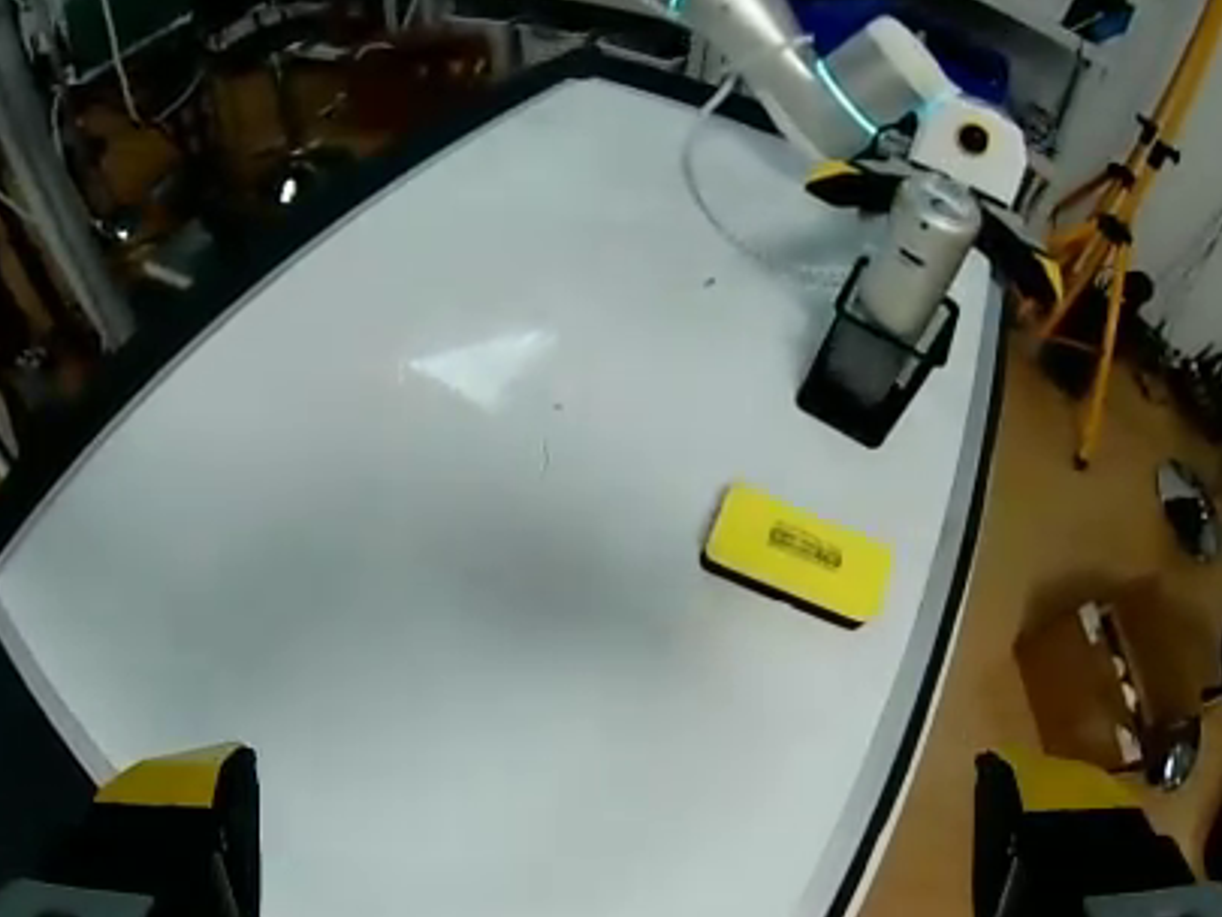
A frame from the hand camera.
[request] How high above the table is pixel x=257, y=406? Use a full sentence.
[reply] Pixel x=257, y=406 is 0.0 centimetres above the table.
